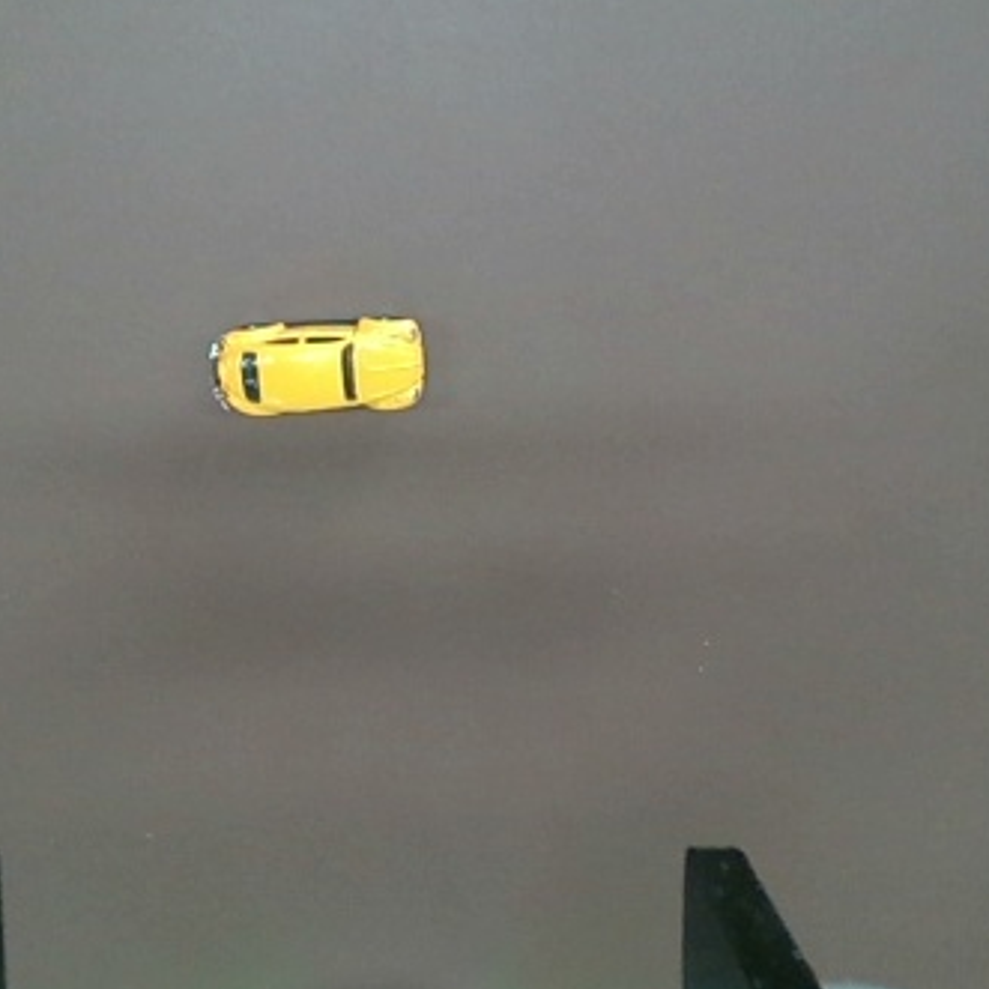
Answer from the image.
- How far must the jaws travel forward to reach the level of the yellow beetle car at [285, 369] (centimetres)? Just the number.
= 42.7
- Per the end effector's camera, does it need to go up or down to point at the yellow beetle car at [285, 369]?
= up
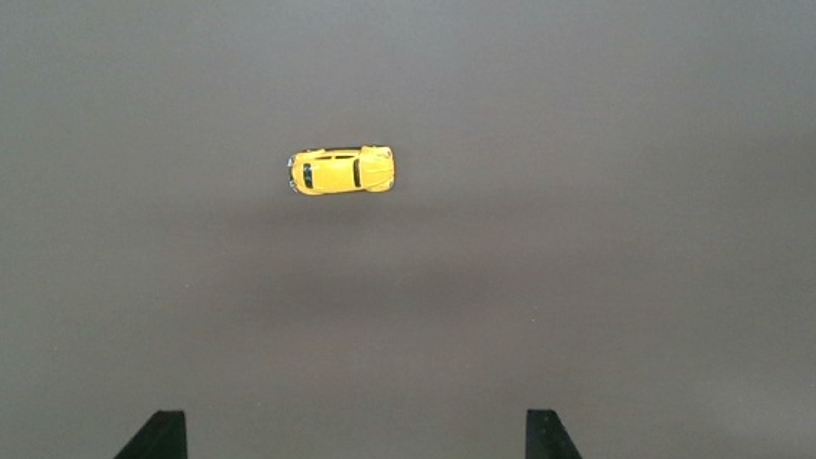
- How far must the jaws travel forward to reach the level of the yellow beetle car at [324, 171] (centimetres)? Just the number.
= 42.7
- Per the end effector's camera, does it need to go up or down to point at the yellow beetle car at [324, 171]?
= up
